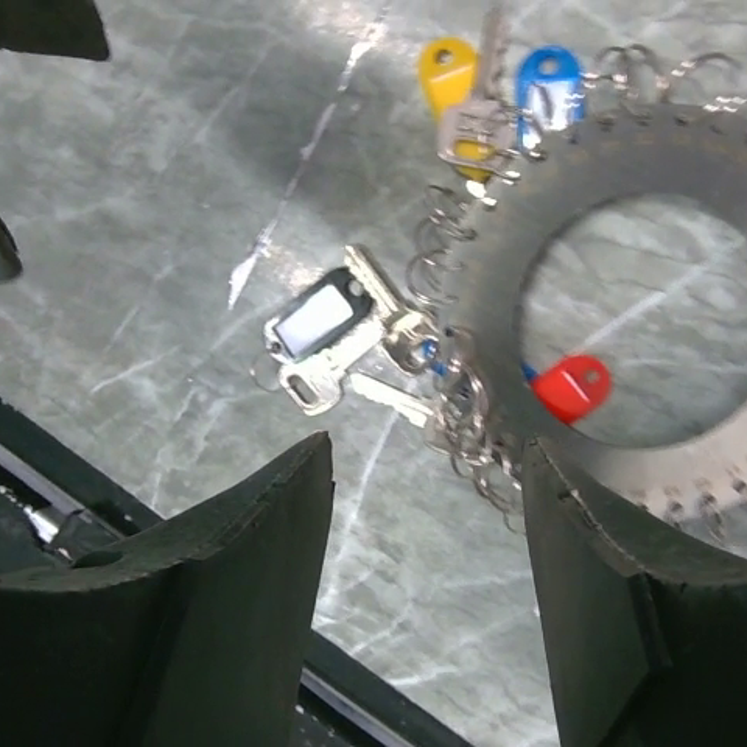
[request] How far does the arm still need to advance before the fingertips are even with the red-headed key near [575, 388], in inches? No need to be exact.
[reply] Around 2in forward.
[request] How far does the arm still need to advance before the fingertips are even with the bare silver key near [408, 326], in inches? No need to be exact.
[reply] Around 3in forward.
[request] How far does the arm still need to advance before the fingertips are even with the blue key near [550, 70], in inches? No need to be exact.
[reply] Around 5in forward.
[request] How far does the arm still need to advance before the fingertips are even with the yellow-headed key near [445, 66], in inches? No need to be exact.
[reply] Around 5in forward.
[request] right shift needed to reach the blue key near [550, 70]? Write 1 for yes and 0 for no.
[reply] 1
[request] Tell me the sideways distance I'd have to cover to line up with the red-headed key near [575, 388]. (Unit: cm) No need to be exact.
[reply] 5cm to the right or so.
